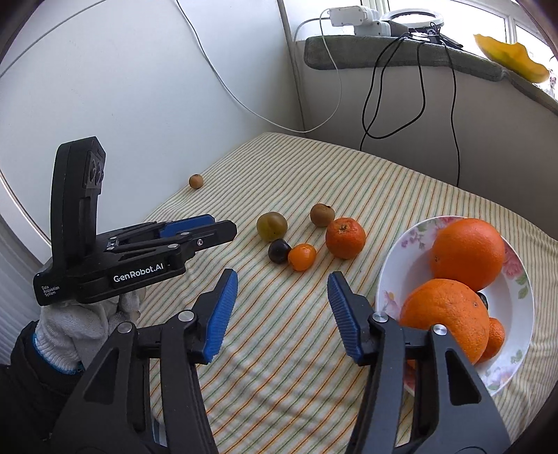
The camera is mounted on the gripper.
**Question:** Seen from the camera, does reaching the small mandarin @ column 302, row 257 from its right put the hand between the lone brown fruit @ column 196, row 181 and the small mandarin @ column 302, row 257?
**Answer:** no

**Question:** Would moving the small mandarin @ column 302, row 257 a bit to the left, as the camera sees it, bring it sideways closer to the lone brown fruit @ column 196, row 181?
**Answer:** yes

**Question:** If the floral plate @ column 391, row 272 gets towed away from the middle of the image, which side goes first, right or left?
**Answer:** right

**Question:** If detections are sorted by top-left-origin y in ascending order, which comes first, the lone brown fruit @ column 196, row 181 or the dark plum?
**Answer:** the lone brown fruit

